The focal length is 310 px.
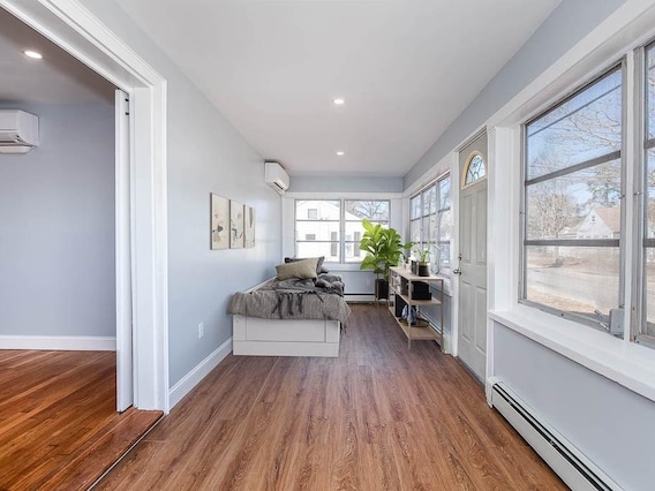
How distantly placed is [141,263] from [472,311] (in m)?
2.74

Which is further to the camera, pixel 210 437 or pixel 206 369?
pixel 206 369

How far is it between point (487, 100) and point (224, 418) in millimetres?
3115

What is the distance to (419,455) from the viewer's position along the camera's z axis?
174 cm

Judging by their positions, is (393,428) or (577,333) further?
(393,428)

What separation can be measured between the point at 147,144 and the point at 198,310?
4.58ft

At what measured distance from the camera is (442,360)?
319 centimetres

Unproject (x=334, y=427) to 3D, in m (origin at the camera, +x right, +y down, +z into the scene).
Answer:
(0.05, 1.19, 2.02)

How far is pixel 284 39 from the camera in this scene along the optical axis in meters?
2.00

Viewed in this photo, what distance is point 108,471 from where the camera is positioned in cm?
164

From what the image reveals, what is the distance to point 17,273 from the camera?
3268 millimetres

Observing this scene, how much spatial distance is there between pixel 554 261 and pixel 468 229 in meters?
1.07

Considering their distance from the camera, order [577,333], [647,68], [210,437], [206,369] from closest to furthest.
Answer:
[647,68] < [577,333] < [210,437] < [206,369]

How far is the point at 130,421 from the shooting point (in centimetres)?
203

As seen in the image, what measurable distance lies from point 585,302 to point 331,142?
3.31 m

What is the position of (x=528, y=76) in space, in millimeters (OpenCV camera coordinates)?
(1274, -1067, 1908)

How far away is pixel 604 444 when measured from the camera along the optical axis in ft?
4.36

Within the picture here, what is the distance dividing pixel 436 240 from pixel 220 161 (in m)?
2.89

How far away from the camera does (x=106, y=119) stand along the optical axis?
3219 mm

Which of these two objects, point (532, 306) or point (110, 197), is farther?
point (110, 197)

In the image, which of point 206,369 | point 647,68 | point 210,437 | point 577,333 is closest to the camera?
point 647,68

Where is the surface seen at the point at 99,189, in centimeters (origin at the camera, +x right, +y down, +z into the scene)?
(-231, -57, 325)

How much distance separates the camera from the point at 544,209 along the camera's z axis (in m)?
1.98
